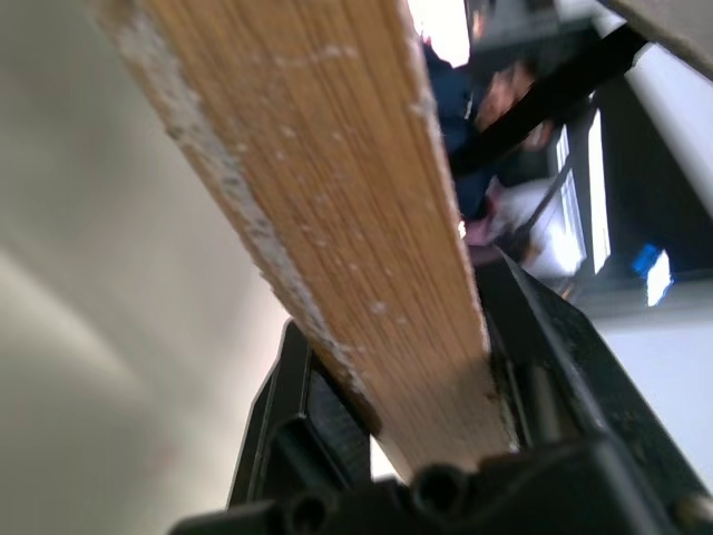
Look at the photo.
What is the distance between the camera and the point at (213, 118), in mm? 55 millimeters
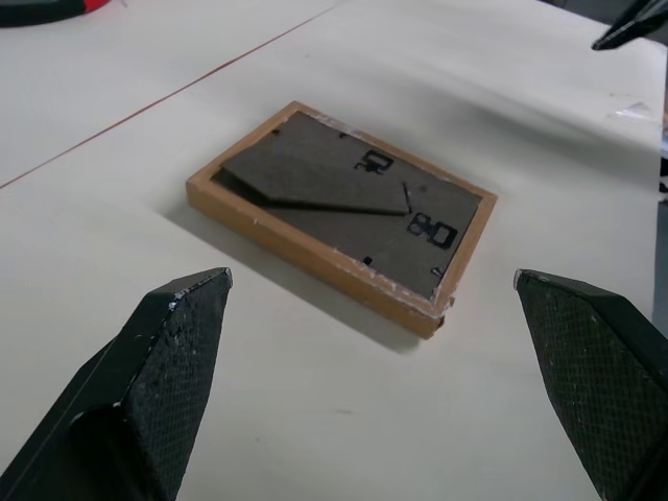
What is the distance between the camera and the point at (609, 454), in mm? 67 millimeters
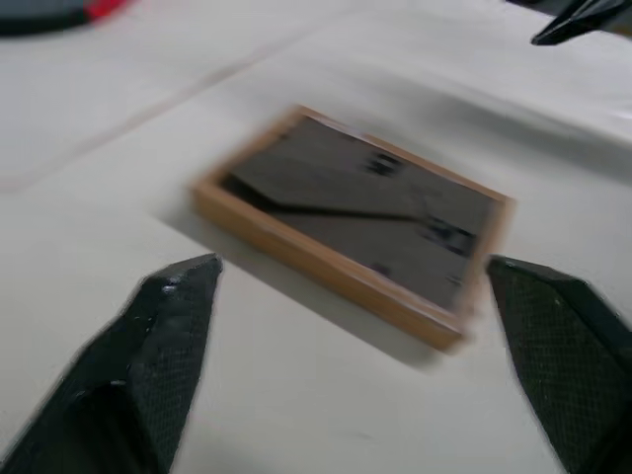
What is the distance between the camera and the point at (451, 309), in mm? 185 millimeters
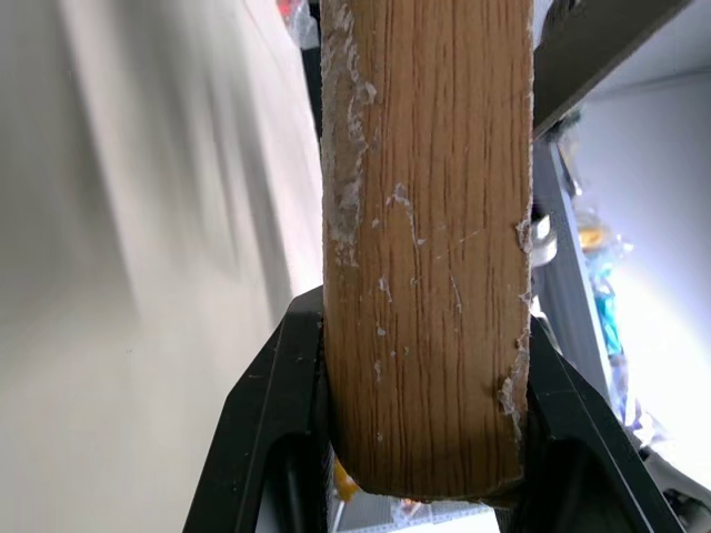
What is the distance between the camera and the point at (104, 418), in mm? 116 millimeters
